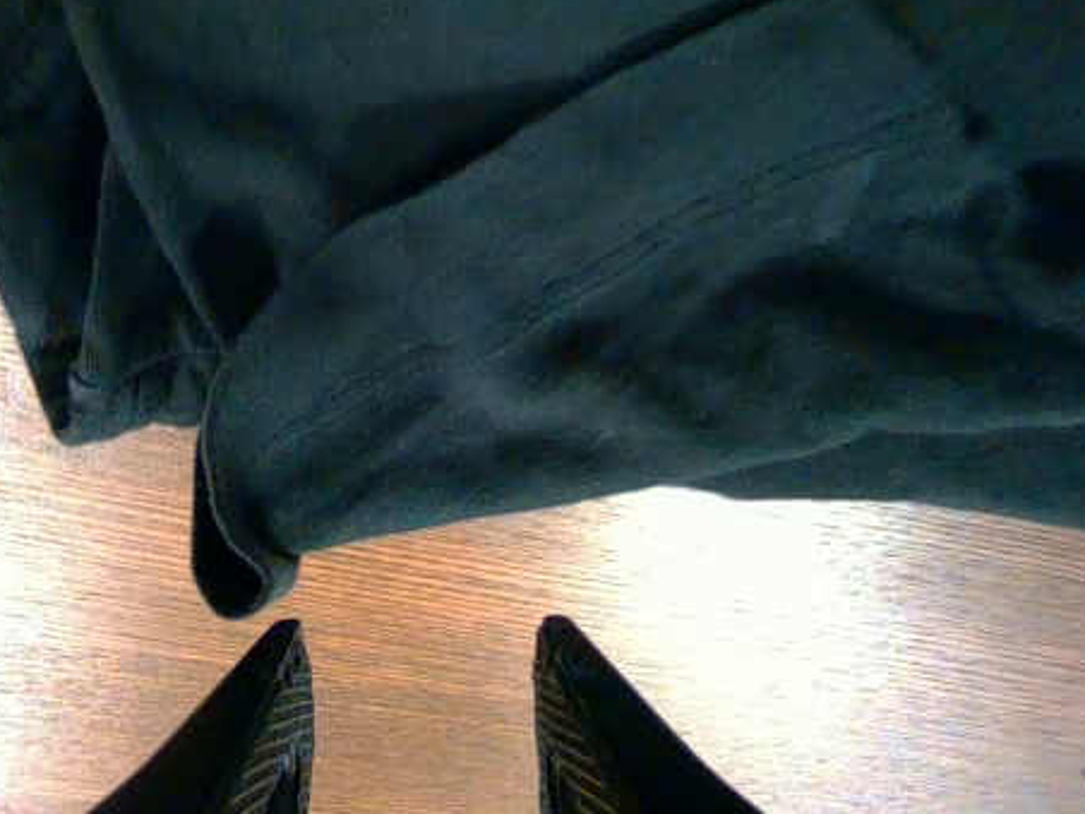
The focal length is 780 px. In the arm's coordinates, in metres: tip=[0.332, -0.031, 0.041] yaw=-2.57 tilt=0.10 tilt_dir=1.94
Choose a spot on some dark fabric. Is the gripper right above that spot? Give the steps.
Dark fabric: at (536, 226)
Where the gripper would land: (431, 456)
Offset right in the picture ~ 0.014 m
Offset up in the picture ~ 0.040 m
Picture right, in the arm's axes = (cos(yaw), sin(yaw)) = (cos(-2.57), sin(-2.57)) = (-0.841, -0.541)
Picture up, in the arm's axes = (-sin(yaw), cos(yaw)) = (0.541, -0.841)
Move = offset right * picture right + offset up * picture up = 0.014 * (-0.841, -0.541) + 0.040 * (0.541, -0.841) = (0.010, -0.041) m
Goal = tip + move = (0.332, -0.031) + (0.010, -0.041) = (0.342, -0.072) m
Distance to move = sqrt(0.010**2 + (-0.041)**2) = 0.042 m
Lined up (within 0.02 m)? 0.042 >= 0.02, so no
